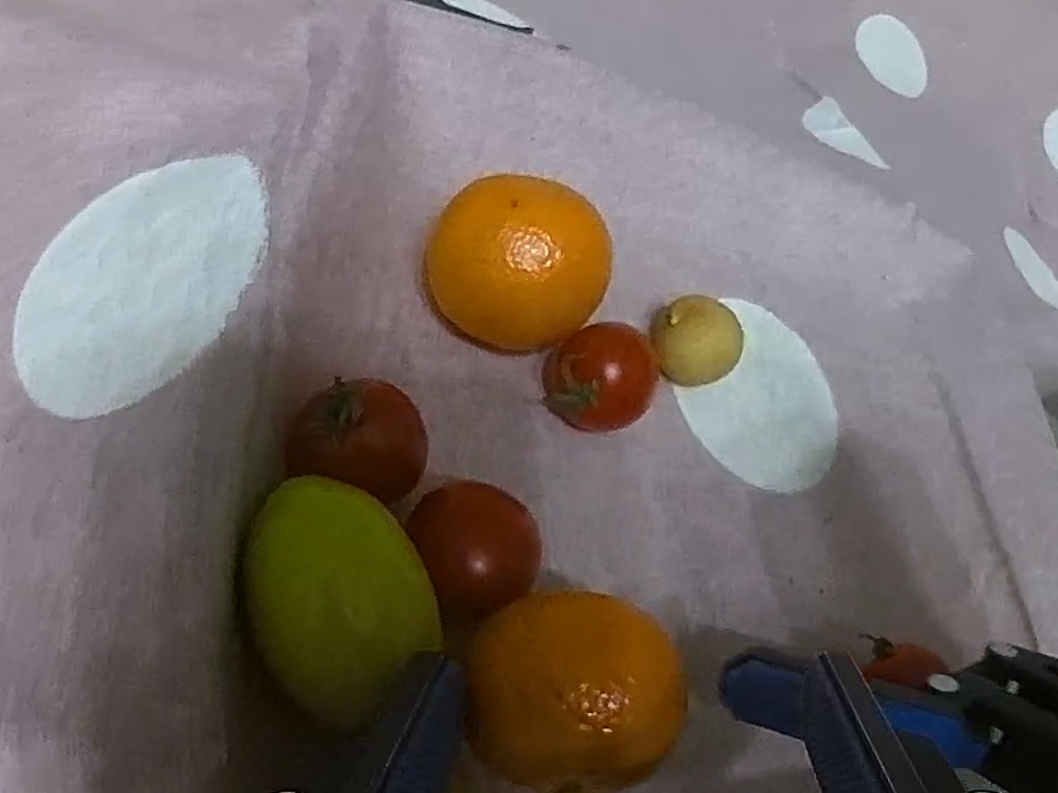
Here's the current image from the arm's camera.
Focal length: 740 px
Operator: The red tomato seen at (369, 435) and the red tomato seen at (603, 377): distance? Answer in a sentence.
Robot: The direct distance between the red tomato seen at (369, 435) and the red tomato seen at (603, 377) works out to 65 mm.
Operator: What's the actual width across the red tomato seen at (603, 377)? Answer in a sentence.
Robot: The red tomato seen at (603, 377) has a width of 29 mm.
